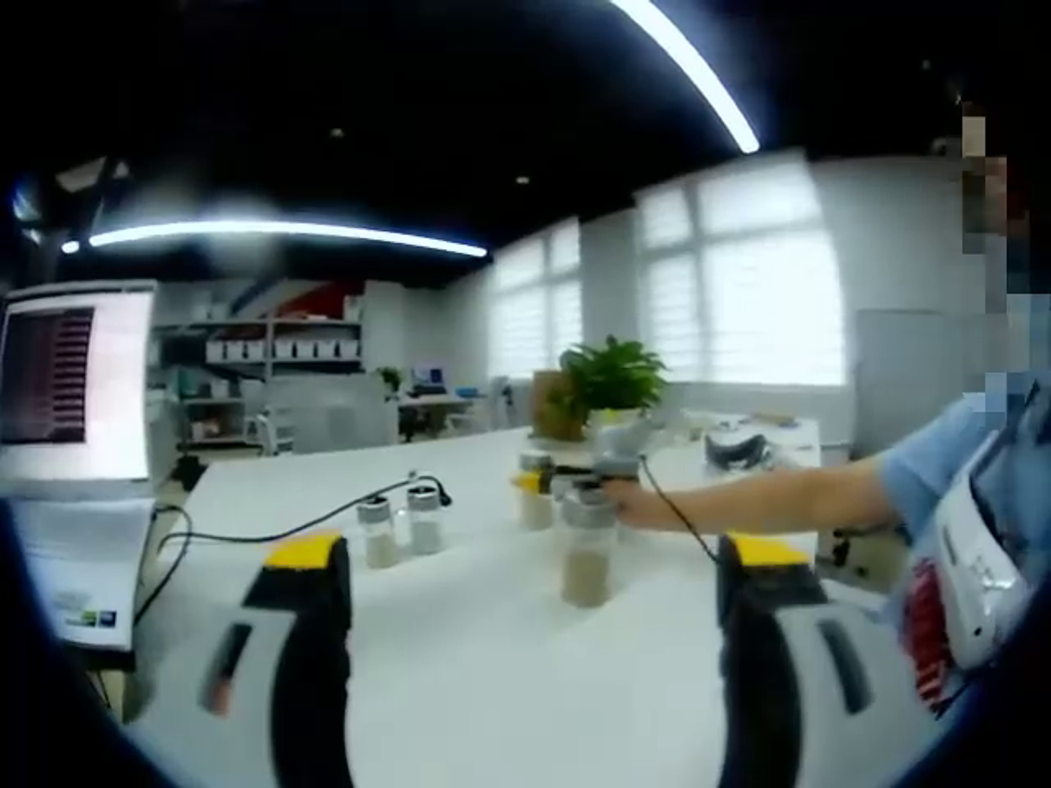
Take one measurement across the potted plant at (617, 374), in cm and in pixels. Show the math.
Real size: about 41.3 cm
Endpoints: (548, 405), (659, 356)
Size in pixels = sqrt((659 - 548)^2 + (405 - 356)^2) = 121 px
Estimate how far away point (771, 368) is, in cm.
200.2
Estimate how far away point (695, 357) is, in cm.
246.0
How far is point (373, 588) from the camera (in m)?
0.32
